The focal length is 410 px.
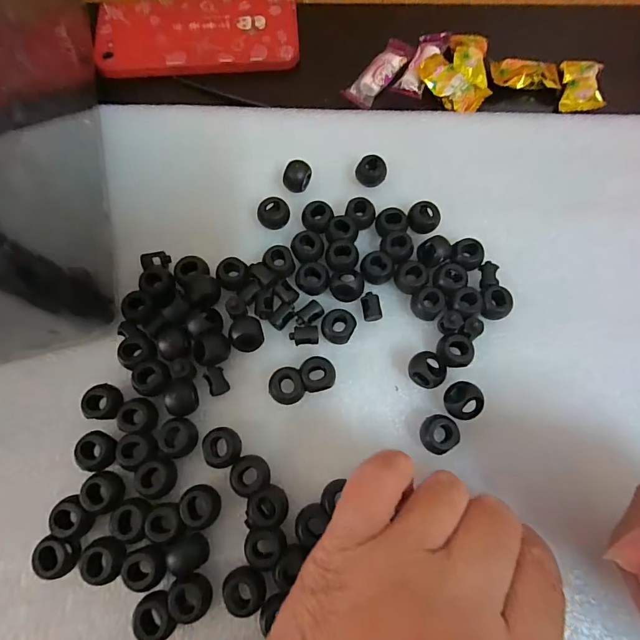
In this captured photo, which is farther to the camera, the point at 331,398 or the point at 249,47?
the point at 249,47

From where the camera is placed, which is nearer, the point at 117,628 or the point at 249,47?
the point at 117,628

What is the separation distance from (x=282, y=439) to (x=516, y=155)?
22.0 centimetres

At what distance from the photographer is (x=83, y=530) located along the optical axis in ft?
0.580

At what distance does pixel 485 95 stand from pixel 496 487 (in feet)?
0.786

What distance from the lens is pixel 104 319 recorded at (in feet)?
0.674

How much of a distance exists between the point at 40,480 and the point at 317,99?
27.3 centimetres

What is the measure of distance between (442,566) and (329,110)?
26.3 centimetres

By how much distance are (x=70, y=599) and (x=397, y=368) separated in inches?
7.00

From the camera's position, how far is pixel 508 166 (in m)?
0.252

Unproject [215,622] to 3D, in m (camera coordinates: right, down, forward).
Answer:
(-0.044, 0.128, 0.174)

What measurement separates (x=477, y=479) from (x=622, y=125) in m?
0.242

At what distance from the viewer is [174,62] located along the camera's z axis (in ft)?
0.905

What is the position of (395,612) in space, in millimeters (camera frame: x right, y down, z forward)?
(22, 86, 121)

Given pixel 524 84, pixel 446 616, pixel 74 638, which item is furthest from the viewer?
pixel 524 84

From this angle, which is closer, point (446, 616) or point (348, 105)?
point (446, 616)

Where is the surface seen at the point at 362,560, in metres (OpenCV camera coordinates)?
(0.013, 0.077, 0.131)

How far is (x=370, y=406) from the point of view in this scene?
7.98 inches

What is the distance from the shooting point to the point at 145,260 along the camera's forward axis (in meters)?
0.221

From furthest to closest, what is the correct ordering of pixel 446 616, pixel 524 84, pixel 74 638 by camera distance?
pixel 524 84, pixel 74 638, pixel 446 616

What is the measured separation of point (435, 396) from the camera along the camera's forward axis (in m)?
0.203

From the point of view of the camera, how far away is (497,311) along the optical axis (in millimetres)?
210

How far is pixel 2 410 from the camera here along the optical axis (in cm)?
20.4
